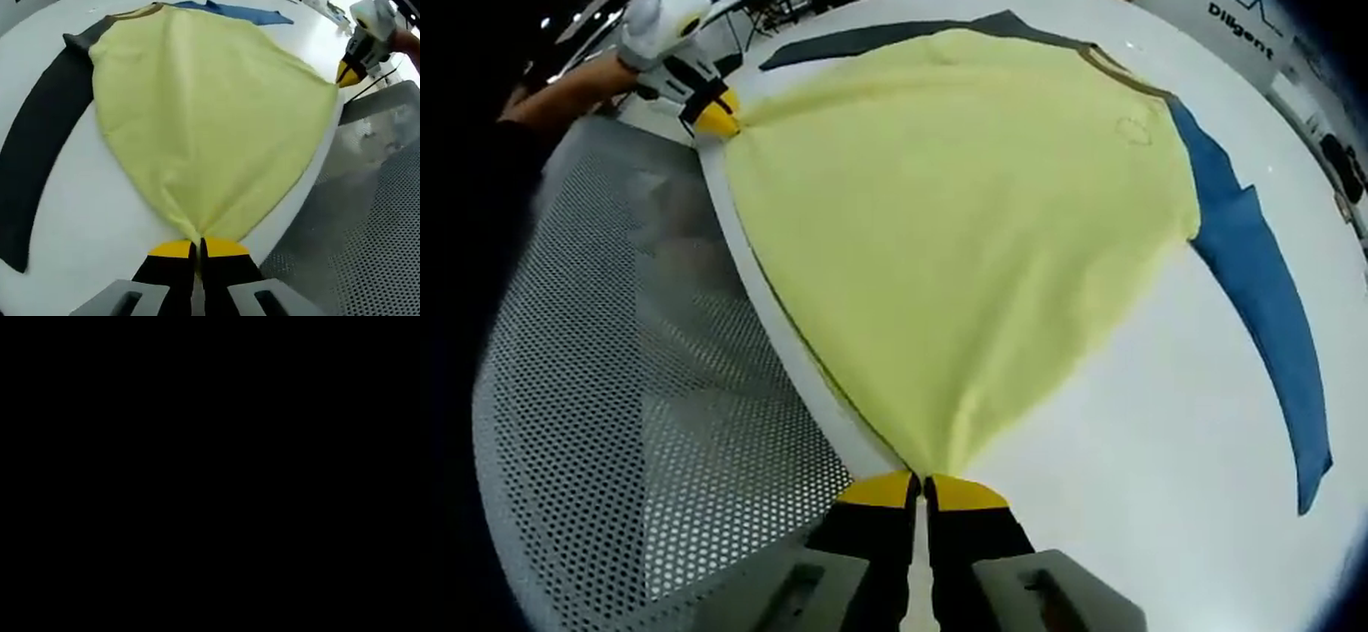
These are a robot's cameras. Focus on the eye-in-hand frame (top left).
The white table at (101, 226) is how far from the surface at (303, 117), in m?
roughly 0.242 meters
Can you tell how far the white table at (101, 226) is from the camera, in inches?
It's roughly 4.3 inches from the lens.
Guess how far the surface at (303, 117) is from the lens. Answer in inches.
Maybe 8.0 inches.
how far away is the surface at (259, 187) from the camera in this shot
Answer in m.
Around 0.149 meters.
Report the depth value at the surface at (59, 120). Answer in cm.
Roughly 13.4 centimeters.
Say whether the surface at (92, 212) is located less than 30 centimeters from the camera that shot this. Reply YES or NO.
YES
